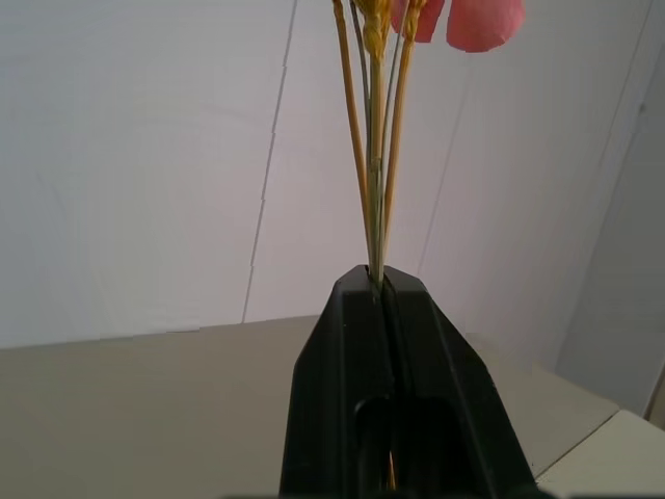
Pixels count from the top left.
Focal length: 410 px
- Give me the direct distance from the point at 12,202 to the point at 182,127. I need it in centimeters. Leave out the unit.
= 19.5
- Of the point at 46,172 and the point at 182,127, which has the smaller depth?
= point at 46,172
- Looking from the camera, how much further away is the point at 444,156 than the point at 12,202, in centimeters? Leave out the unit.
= 38.5
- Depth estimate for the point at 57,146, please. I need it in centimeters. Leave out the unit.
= 42.8
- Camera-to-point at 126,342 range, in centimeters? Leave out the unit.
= 54.4
